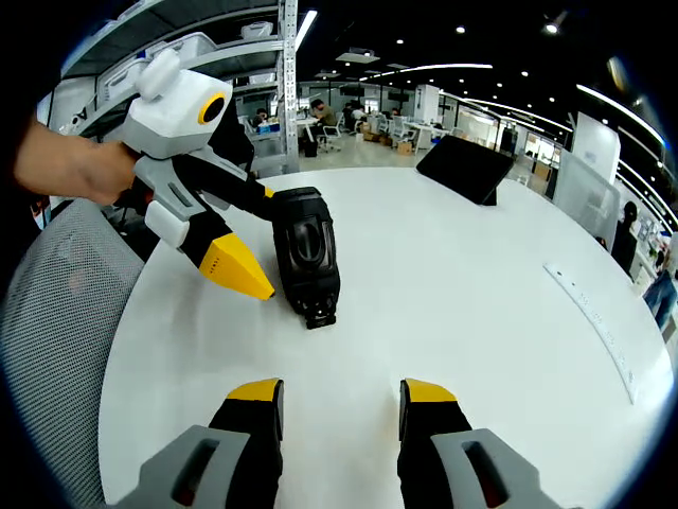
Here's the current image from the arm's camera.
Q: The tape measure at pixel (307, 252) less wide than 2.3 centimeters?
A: no
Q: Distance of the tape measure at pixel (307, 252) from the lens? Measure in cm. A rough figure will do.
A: roughly 18 centimeters
